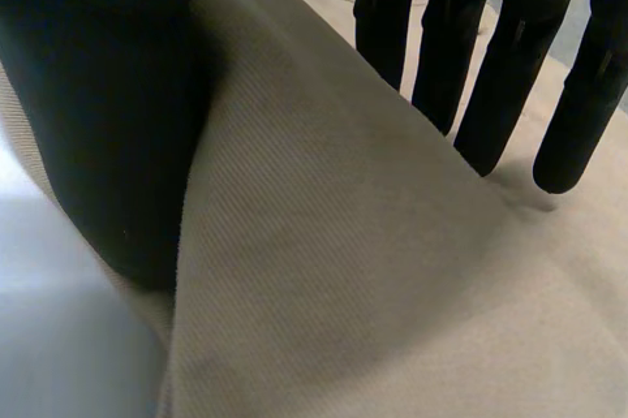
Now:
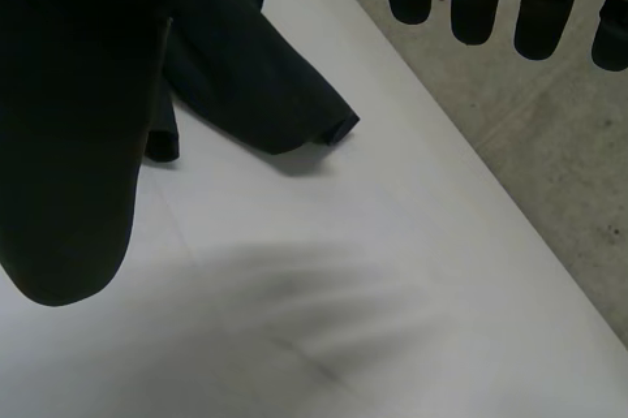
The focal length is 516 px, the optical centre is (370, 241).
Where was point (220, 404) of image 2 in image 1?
out of view
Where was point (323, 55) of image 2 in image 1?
hidden
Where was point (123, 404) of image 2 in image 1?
out of view
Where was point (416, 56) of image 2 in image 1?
hidden
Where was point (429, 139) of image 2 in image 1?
hidden
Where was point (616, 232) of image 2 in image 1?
out of view
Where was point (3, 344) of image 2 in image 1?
out of view
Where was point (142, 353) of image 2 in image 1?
out of view
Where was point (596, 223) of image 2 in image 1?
out of view
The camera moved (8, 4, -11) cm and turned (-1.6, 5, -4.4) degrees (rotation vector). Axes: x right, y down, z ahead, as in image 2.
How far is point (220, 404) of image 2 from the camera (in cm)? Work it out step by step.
In image 1: out of view, so can't triangulate
Depth ~ 19.3 cm
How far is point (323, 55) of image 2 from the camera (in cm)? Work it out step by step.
In image 1: hidden, so can't triangulate
Depth ~ 53.7 cm
